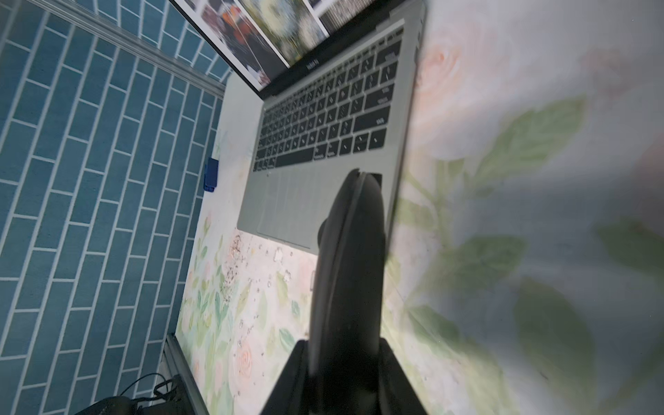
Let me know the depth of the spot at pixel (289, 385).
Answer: 7.0 cm
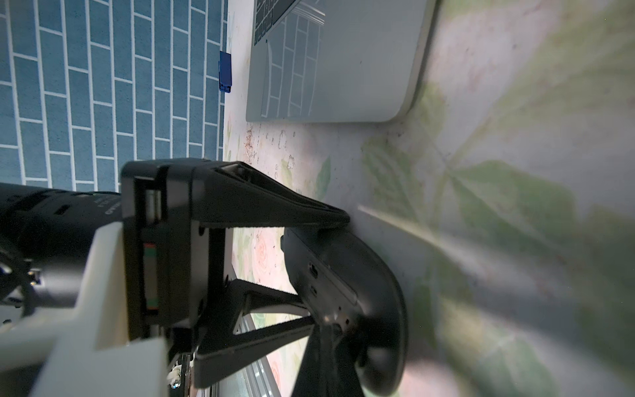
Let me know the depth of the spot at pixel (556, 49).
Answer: 6.1 cm
